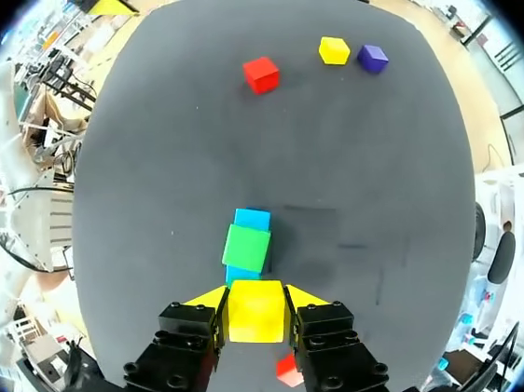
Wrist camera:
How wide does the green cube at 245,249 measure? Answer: 2.9 cm
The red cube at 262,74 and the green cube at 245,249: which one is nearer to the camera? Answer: the green cube
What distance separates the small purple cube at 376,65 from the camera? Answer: 17.6 cm
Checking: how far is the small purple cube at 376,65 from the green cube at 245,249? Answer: 28.9 cm
